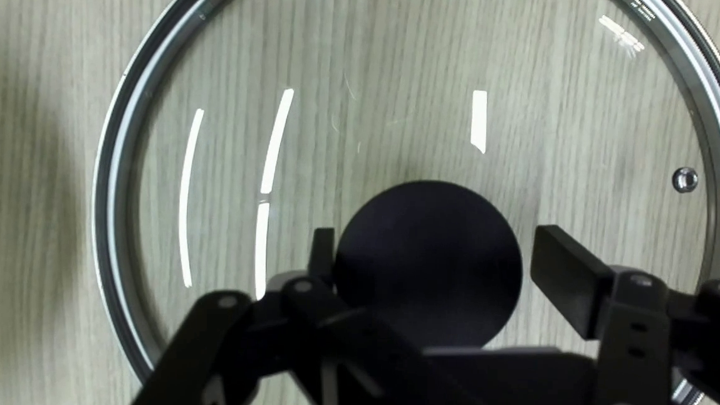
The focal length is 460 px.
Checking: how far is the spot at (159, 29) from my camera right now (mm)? approx. 186 mm
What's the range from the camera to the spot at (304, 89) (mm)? approx. 197 mm
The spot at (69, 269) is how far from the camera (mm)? approx. 209 mm
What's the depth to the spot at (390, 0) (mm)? approx. 192 mm
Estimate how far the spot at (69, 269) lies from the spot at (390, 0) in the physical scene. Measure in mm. approx. 187 mm
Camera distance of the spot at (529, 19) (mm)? approx. 192 mm
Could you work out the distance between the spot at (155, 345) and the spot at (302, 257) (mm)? approx. 77 mm
